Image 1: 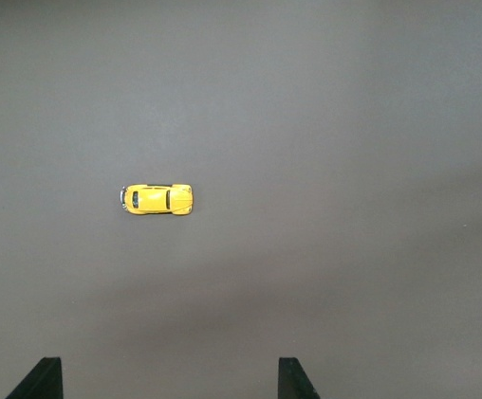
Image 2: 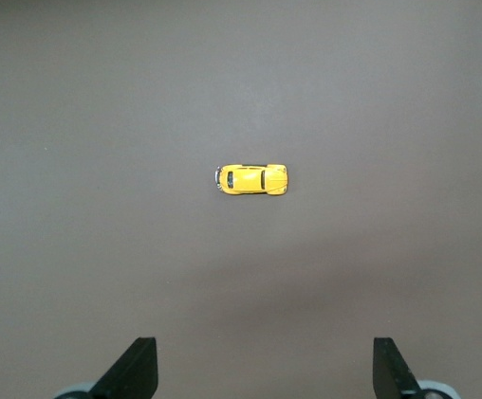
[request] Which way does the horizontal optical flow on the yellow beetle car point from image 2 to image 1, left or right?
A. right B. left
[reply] B.
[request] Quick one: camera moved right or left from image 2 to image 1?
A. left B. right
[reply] B.
